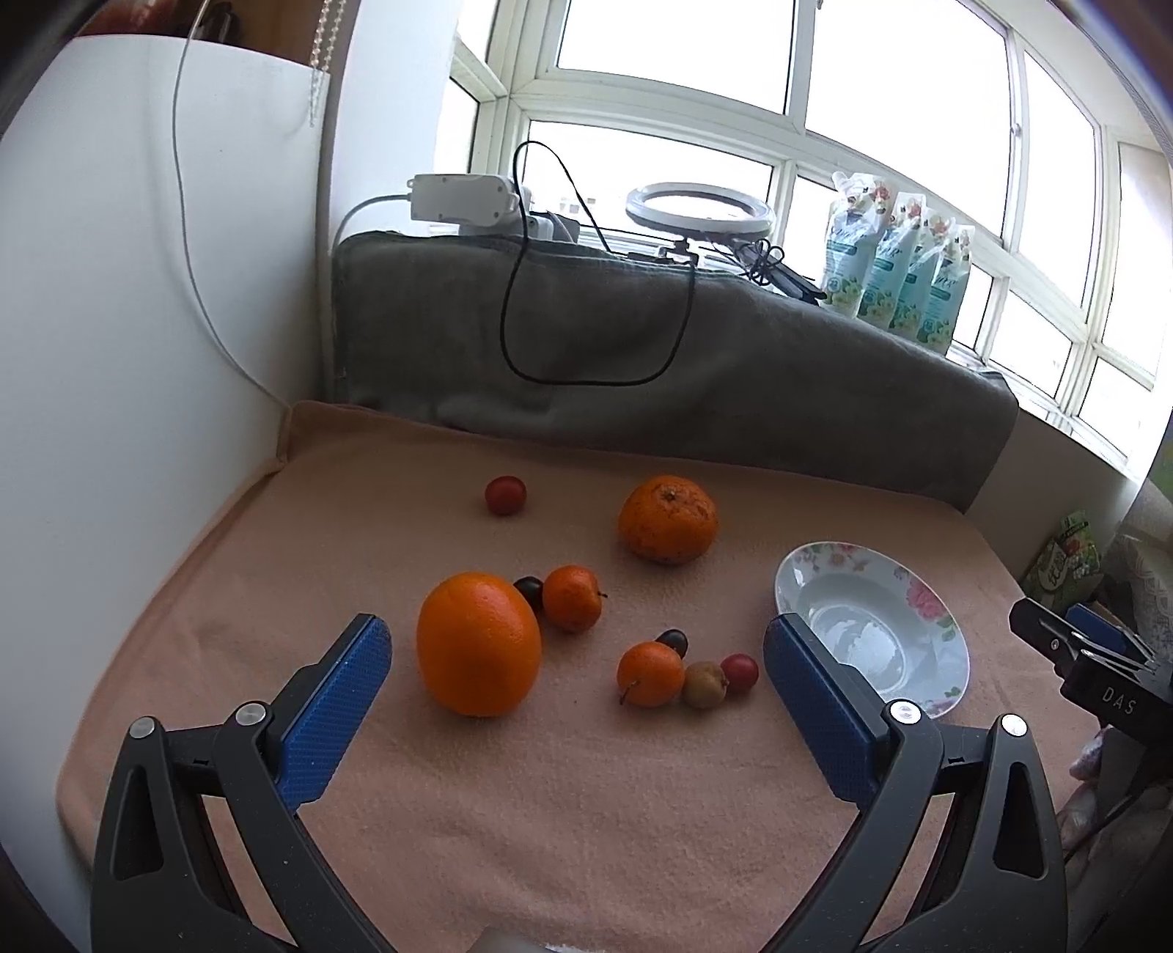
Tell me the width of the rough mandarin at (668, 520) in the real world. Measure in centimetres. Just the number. 7.2
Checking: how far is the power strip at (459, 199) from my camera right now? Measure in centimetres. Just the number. 34.8
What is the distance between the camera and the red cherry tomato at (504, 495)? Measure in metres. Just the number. 0.351
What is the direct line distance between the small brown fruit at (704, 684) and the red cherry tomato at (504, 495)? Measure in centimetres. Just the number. 20.6
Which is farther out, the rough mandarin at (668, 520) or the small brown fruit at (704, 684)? rough mandarin
